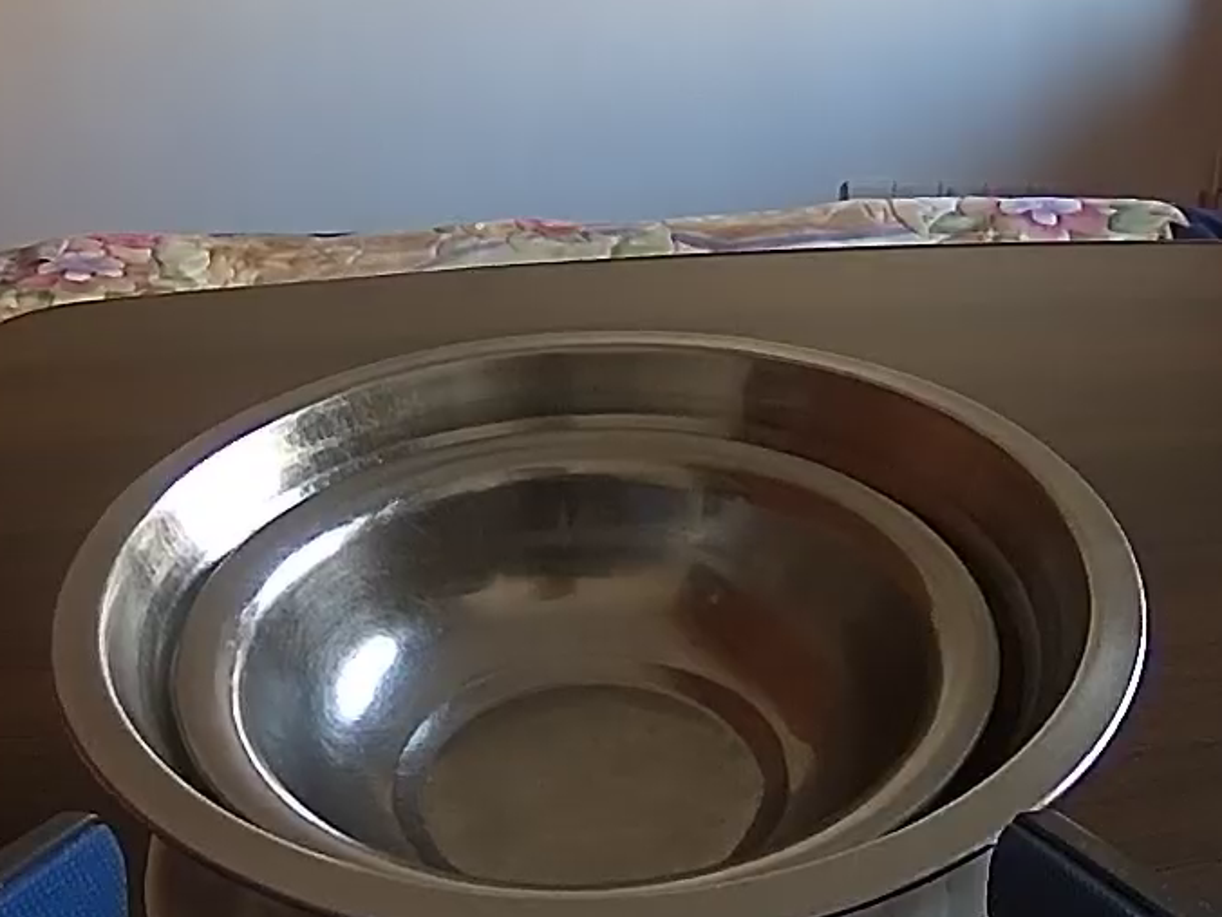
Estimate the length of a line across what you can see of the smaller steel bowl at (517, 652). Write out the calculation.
Physical span ≈ 14.0 cm
Edges: (174, 657), (996, 657)
Span in the image = 996 - 174 = 822 px
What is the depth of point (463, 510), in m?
0.269
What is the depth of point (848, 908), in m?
0.157
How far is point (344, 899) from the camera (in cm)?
16.1
